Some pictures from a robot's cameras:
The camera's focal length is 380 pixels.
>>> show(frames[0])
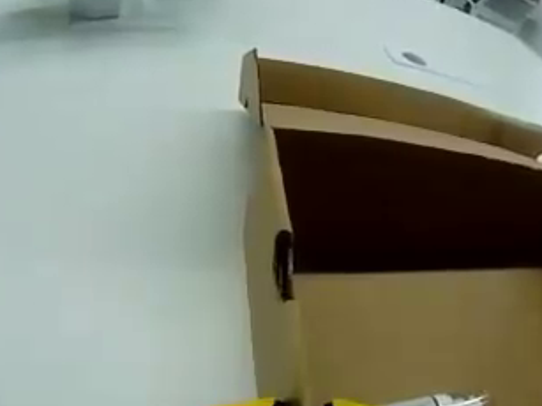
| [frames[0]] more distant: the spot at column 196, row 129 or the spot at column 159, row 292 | spot at column 196, row 129 |
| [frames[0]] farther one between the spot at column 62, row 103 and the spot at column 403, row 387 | spot at column 62, row 103 |
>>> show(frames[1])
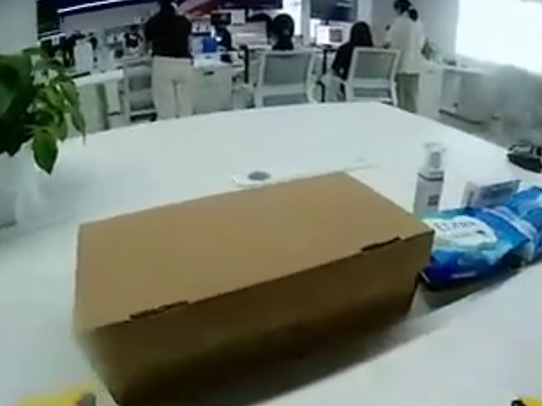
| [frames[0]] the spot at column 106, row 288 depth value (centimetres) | 20.2 |
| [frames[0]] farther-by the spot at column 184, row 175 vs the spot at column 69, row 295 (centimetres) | 7.9 |
